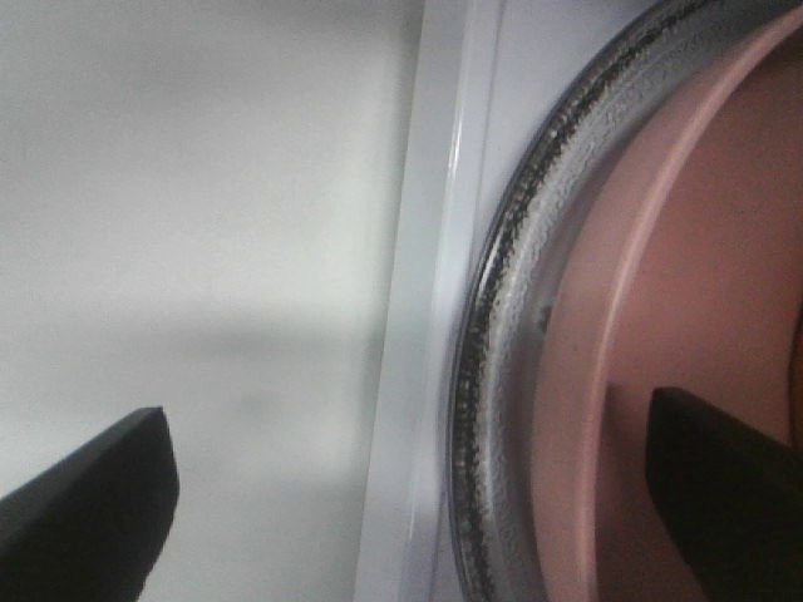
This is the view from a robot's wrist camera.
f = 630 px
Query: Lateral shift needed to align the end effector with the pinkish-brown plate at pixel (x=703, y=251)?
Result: right by 7.3 cm
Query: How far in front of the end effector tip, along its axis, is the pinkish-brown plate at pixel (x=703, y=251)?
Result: roughly 4.1 cm
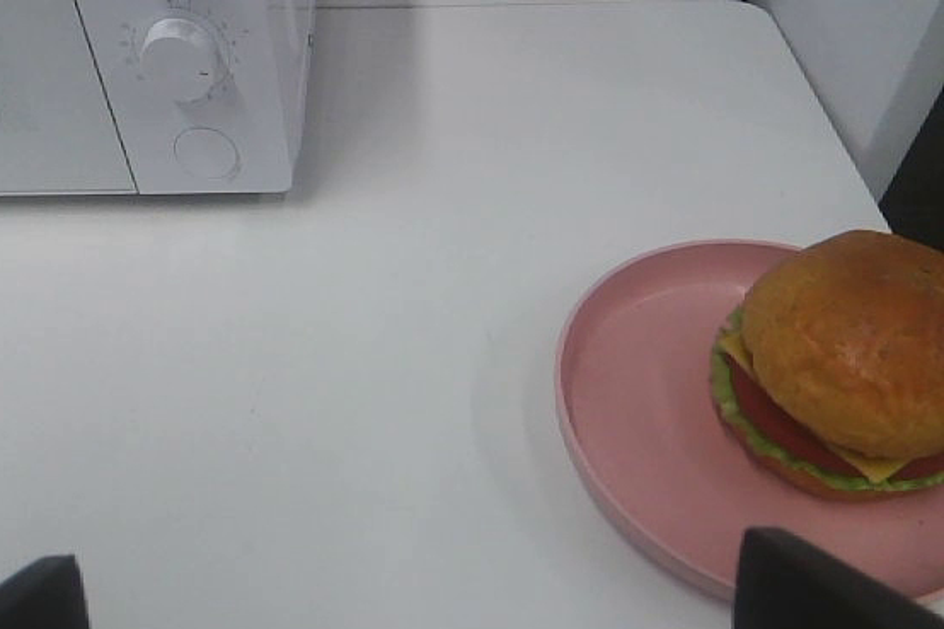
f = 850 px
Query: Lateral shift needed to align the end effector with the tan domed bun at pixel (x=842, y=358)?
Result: right by 17.7 cm
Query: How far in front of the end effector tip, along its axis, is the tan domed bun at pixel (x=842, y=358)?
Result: roughly 21.0 cm
